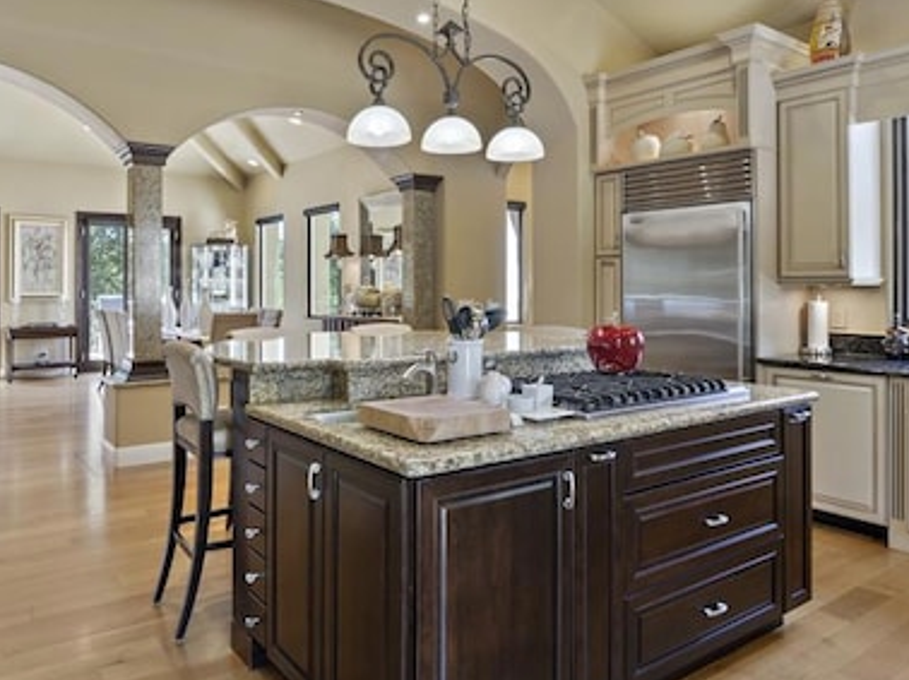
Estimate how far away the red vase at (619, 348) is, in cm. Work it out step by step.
Edges: (586, 347), (644, 347)
True size ≈ 22.9 cm
Size in pixels = 644 - 586 = 58 px
Focal length ≈ 720 px
Distance from the camera = focal length × true size / size in pixels = 720 × 22.9 / 58 = 284.3 cm
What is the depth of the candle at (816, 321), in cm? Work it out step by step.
Edges: (817, 296), (818, 354)
True size ≈ 33.7 cm
Size in pixels = √((818 - 817)² + (354 - 296)²) = 58 px
Distance from the camera = focal length × true size / size in pixels = 720 × 33.7 / 58 = 418.3 cm
